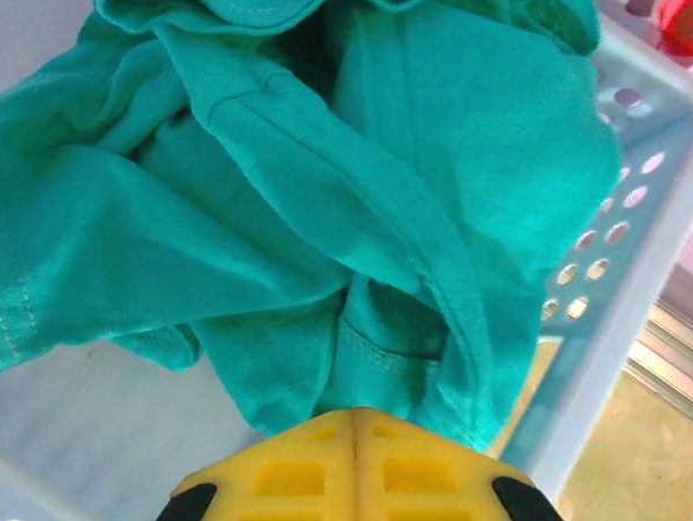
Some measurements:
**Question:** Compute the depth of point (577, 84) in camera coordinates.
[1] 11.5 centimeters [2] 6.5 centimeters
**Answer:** 1

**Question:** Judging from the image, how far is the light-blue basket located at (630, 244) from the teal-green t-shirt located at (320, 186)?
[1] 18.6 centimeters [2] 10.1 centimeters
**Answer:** 2

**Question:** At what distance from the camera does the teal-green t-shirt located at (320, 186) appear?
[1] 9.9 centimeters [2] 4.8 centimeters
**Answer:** 1

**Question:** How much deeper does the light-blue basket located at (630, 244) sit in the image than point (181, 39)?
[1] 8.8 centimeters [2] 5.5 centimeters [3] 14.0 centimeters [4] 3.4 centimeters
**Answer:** 4

